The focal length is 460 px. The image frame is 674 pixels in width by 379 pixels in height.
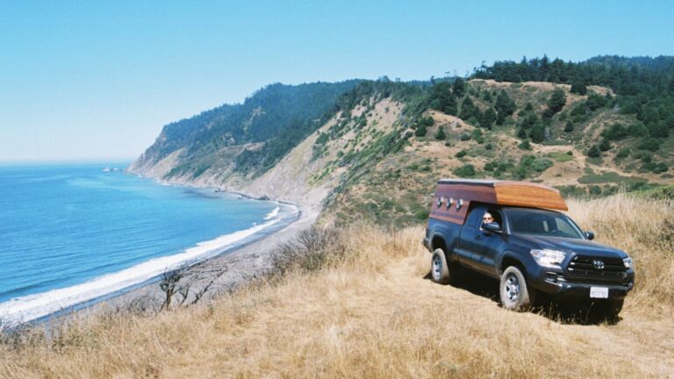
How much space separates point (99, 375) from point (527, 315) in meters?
6.33

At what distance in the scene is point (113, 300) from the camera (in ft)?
97.8

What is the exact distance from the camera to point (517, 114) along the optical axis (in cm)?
7456

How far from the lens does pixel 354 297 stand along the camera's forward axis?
9.30 m

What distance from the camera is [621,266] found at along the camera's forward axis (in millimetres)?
7270

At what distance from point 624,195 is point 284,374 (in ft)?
42.0

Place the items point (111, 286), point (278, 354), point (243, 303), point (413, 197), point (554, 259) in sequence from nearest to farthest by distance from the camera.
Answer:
point (278, 354), point (554, 259), point (243, 303), point (111, 286), point (413, 197)

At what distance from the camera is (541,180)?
5000cm

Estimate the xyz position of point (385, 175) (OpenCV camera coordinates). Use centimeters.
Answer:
(624, -174, 5859)

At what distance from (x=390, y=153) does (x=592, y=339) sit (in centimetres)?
6352

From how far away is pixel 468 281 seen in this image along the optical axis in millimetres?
10469

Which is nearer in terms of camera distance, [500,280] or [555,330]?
[555,330]

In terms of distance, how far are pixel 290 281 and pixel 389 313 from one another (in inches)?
149

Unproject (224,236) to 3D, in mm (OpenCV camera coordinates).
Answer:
(-15311, 6375, 62094)

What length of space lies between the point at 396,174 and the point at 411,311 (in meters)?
50.6

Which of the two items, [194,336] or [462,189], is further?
[462,189]

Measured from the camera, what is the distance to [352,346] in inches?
232

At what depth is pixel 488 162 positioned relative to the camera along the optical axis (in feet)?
186

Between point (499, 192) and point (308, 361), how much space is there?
16.8 feet

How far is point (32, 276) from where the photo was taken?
3922cm

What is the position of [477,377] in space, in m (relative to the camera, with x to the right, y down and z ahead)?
(1.56, 2.08, 5.05)

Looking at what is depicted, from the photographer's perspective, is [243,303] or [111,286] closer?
[243,303]

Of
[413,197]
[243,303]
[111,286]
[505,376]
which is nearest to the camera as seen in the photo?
[505,376]
